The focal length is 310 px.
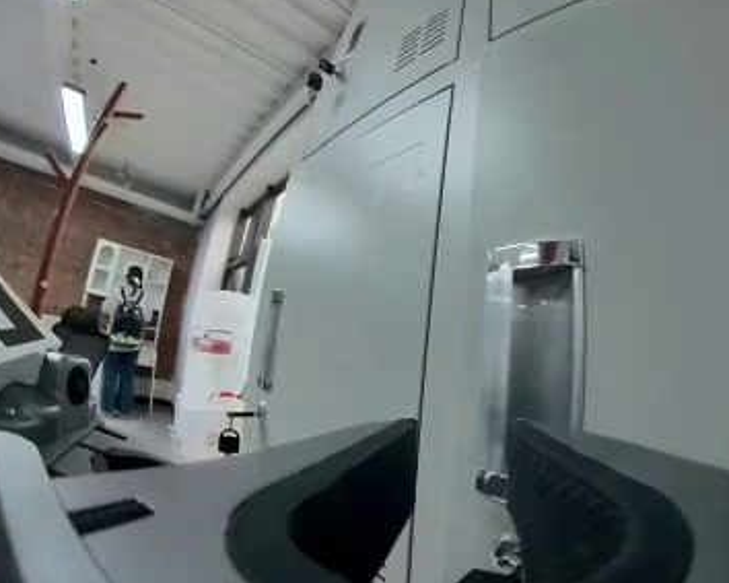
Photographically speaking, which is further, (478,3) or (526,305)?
(478,3)

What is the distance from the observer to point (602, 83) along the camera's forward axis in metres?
0.11

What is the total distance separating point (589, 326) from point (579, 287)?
0.055 ft

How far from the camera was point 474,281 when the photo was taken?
0.496ft

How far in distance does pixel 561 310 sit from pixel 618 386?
3.8 centimetres

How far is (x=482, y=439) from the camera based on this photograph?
126 mm

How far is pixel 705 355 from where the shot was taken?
6.3 centimetres

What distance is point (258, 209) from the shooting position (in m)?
3.72

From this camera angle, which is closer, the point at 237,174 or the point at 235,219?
the point at 237,174

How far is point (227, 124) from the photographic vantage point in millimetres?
2745

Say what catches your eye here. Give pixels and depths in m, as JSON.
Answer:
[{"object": "handle", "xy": [536, 345], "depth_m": 0.113}]

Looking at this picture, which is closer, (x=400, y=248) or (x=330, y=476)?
(x=330, y=476)

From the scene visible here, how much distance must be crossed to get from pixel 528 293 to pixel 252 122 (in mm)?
3203

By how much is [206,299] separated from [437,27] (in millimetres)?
1458

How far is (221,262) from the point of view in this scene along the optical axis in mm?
3905

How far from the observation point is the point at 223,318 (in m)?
1.43

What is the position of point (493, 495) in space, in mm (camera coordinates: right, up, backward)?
(51, -91, -116)

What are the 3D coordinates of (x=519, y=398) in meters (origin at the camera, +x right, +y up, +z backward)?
(0.061, -0.046, -0.114)
